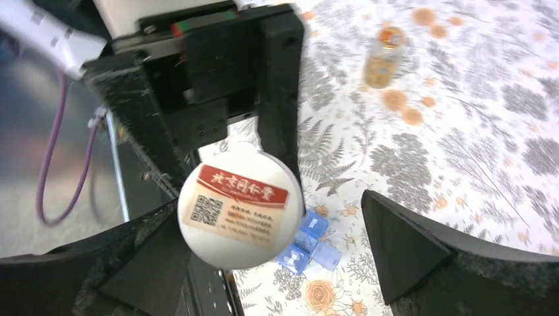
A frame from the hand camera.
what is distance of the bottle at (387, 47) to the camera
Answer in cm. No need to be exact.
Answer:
40
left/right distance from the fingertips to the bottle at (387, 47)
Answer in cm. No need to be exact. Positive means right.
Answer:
15
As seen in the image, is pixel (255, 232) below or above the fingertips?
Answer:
below
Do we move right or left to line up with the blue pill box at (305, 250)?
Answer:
right
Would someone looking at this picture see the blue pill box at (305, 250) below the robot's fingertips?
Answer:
yes
